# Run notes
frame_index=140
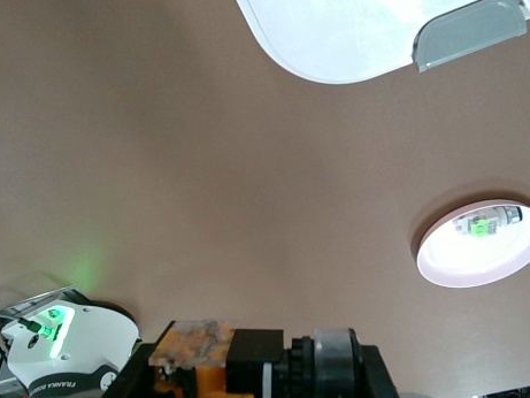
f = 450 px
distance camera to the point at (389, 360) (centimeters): 89.7
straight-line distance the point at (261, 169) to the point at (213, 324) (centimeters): 37.9
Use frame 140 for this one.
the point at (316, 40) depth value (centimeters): 26.3
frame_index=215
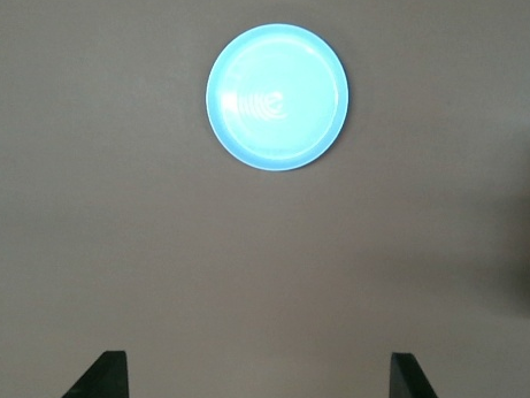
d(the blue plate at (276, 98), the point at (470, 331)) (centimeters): 41.3
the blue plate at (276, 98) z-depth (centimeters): 58.9
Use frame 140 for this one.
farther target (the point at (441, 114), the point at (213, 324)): point at (441, 114)
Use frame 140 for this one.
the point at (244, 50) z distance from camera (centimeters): 42.5
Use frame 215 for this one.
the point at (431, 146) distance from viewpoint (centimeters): 57.1
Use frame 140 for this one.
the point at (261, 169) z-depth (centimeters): 52.9
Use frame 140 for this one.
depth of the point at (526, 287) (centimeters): 73.0
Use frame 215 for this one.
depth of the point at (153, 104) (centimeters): 62.3
